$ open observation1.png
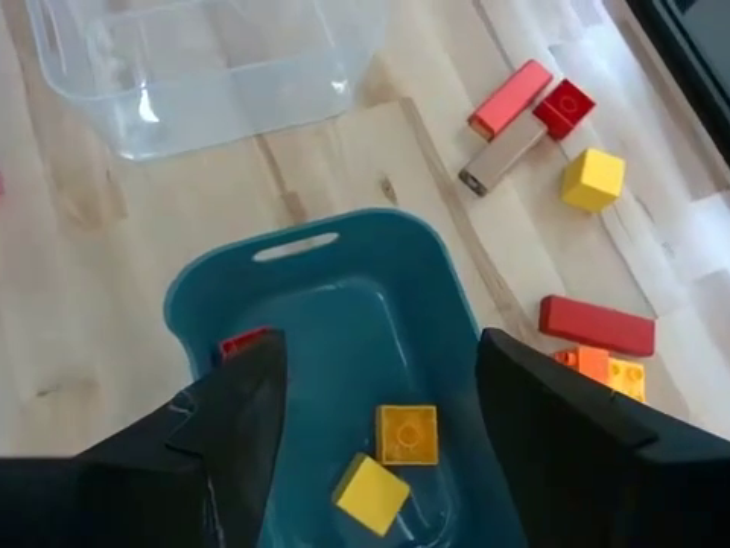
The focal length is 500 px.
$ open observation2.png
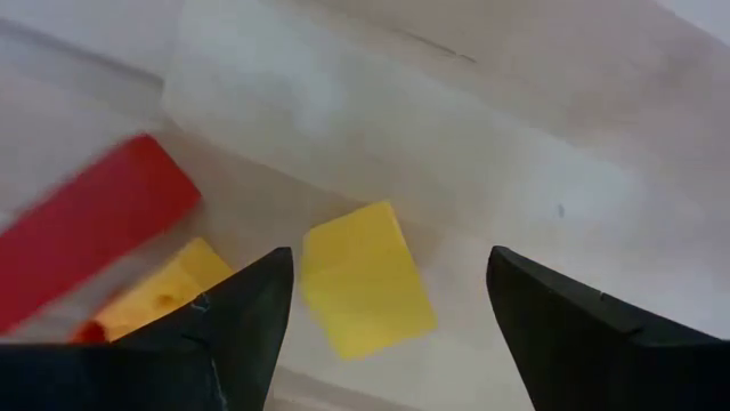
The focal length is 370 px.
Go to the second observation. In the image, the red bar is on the left.
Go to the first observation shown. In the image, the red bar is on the right.
